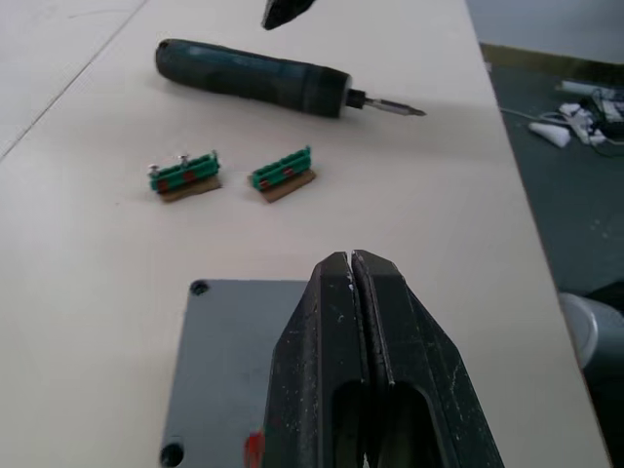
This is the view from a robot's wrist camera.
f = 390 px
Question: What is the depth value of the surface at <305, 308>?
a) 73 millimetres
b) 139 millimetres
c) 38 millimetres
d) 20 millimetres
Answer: a

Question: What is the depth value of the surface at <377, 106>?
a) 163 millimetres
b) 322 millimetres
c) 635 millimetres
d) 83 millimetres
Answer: b

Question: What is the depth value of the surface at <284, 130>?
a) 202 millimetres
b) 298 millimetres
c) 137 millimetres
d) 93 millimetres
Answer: b

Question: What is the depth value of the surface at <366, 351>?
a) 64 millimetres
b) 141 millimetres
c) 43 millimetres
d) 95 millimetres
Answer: a

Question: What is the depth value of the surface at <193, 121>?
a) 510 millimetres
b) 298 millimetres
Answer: b

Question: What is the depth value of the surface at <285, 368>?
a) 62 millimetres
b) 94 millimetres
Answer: a

